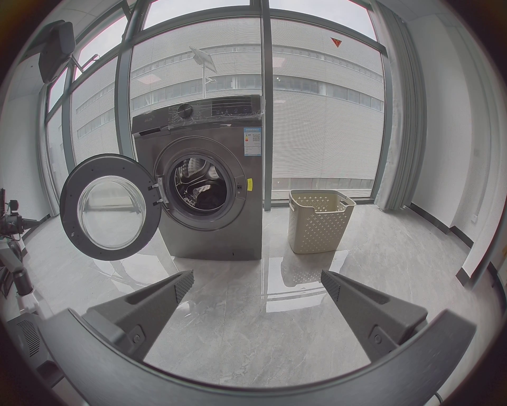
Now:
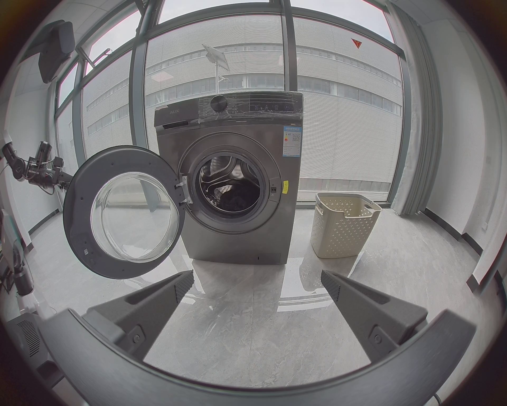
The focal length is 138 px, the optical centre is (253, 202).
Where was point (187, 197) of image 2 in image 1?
[163, 197]
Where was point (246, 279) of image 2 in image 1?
[222, 274]
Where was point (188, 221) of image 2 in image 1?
[165, 220]
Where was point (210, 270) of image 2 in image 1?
[189, 266]
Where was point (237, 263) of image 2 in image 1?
[214, 259]
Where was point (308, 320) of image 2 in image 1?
[279, 313]
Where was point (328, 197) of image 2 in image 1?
[302, 194]
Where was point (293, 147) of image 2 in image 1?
[254, 147]
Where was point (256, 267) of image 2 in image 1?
[232, 263]
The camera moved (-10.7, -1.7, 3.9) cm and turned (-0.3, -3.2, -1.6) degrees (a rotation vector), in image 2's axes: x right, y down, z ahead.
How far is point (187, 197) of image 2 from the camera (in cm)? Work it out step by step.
Same point in image 1: (163, 197)
Lens distortion: too large to triangulate
Depth ≈ 58.1 cm
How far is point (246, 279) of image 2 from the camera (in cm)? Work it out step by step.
Same point in image 1: (222, 274)
Lens distortion: too large to triangulate
Depth ≈ 67.9 cm
